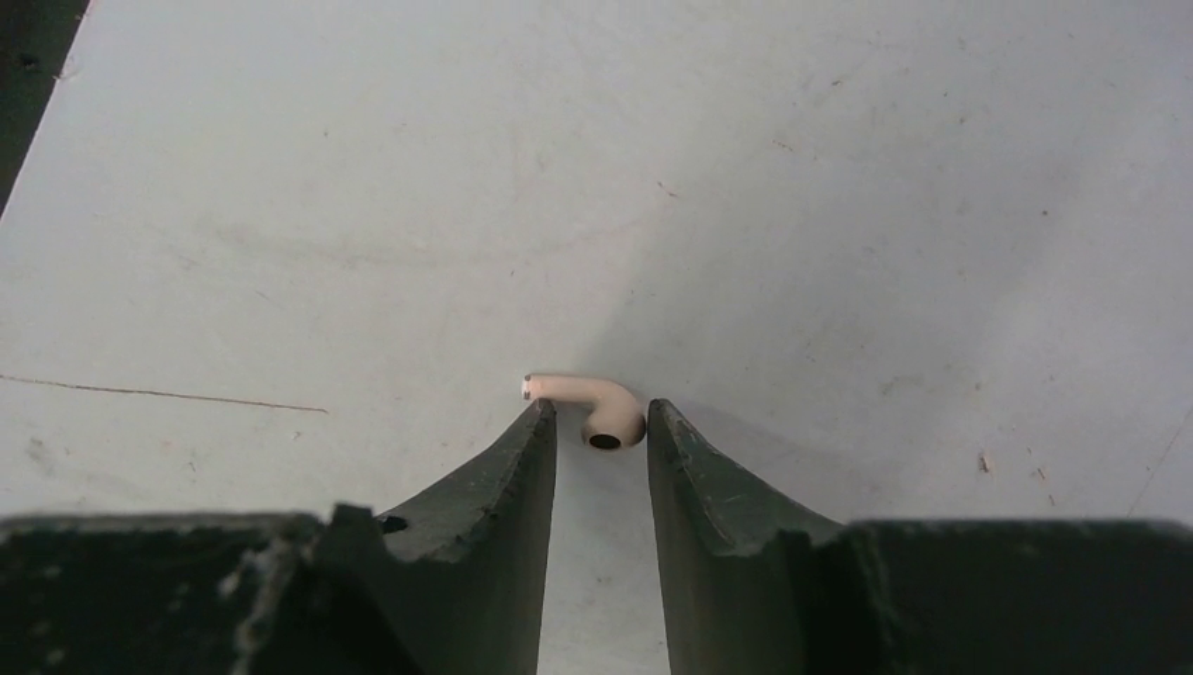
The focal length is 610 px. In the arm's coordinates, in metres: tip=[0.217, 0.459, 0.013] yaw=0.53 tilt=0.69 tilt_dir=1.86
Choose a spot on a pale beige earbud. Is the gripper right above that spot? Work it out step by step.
Pale beige earbud: at (616, 405)
Where the gripper would land: (598, 410)
Gap right in the image: about 0.005 m
Gap up in the image: about 0.002 m
Image right, in the arm's axes = (cos(yaw), sin(yaw)) = (cos(0.53), sin(0.53)) = (0.863, 0.506)
Image up, in the arm's axes = (-sin(yaw), cos(yaw)) = (-0.506, 0.863)
Move = gap right * image right + gap up * image up = 0.005 * (0.863, 0.506) + 0.002 * (-0.506, 0.863) = (0.003, 0.004) m
New position = tip + move = (0.217, 0.459) + (0.003, 0.004) = (0.220, 0.463) m
Length of the move = sqrt(0.003^2 + 0.004^2) = 0.005 m
Lined up (within 0.02 m)? 0.005 < 0.02, so yes
